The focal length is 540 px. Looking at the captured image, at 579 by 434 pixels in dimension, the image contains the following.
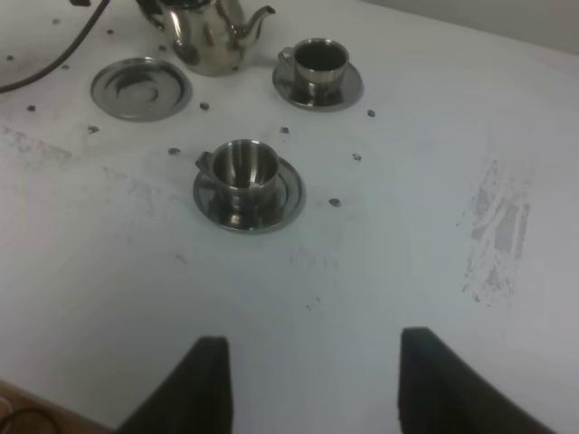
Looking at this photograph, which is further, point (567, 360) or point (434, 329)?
point (434, 329)

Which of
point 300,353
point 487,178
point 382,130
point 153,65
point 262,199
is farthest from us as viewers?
point 153,65

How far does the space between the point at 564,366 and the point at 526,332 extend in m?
0.014

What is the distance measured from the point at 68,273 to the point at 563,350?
38.9 cm

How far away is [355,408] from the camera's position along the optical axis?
1.191 ft

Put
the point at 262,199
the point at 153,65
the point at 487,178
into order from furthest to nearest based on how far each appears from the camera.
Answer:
the point at 153,65 > the point at 487,178 > the point at 262,199

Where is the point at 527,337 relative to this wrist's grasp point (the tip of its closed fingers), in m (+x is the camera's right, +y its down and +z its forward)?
(0.043, -0.007, -0.010)

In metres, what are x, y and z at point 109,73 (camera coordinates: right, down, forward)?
(-0.185, -0.153, 0.572)

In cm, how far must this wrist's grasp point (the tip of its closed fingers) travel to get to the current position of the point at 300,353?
27.4

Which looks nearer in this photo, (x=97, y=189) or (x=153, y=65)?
(x=97, y=189)

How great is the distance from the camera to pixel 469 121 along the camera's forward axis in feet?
1.848

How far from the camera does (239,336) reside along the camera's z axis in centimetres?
39.3

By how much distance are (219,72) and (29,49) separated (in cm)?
21.1

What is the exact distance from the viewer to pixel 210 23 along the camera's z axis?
538 millimetres

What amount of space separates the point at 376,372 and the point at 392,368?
0.037 feet

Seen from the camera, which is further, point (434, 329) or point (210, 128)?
point (210, 128)

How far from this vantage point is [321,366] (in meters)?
0.381

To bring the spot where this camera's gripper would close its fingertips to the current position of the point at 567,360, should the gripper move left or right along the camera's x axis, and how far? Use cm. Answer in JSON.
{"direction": "right", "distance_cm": 4.5}

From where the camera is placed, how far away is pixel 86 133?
0.523 metres

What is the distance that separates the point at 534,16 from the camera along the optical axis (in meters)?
0.654

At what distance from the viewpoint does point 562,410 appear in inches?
3.87

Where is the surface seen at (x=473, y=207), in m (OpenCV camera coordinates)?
(0.165, -0.012, 0.485)

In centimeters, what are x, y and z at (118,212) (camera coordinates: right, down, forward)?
(-14.3, -0.7, 46.3)

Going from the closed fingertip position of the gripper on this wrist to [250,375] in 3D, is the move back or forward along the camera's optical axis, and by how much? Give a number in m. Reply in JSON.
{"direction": "forward", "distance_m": 0.255}

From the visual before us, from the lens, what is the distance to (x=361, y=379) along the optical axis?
1.235 ft

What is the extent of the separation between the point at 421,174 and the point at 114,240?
27.9cm

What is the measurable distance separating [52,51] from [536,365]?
2.031 ft
